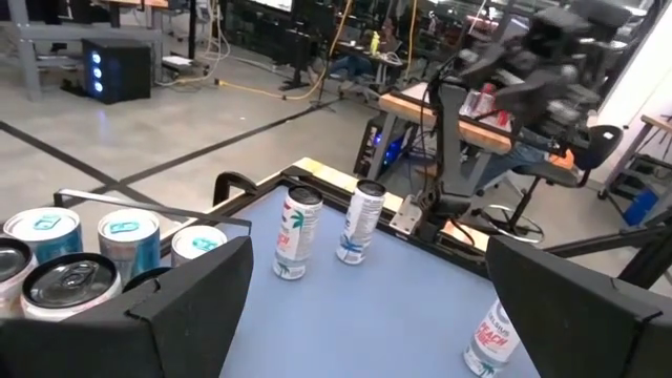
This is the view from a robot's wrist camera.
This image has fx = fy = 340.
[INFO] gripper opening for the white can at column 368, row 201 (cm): 5.5
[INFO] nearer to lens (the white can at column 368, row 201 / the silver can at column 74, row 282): silver can
